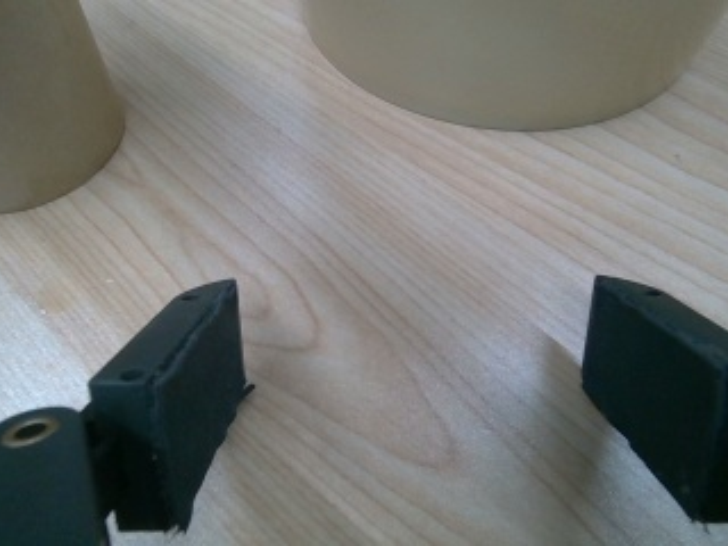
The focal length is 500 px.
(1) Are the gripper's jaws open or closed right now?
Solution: Open
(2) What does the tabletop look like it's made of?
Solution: Light wood or wood-effect laminate
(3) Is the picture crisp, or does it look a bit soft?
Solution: A bit soft and grainy
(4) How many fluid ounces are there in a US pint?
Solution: There are 16 US fluid ounces in a US pint.
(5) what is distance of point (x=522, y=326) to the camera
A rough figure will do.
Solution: In this image, the depth of point (x=522, y=326) is roughly 110 millimeters.
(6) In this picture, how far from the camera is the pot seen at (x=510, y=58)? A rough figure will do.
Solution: The pot seen at (x=510, y=58) sits 119 millimeters from the camera.
